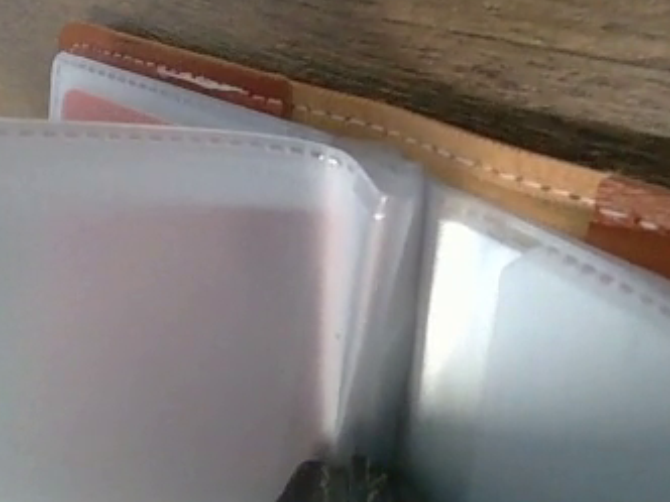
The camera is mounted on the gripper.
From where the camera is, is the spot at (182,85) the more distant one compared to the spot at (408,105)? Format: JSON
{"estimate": true}
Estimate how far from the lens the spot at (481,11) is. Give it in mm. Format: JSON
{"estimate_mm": 81}
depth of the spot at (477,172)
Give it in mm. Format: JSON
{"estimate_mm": 79}
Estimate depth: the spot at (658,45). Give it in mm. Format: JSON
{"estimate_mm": 69}
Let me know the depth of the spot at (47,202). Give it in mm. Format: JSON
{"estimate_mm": 73}
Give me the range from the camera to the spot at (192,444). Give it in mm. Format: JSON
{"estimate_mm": 86}
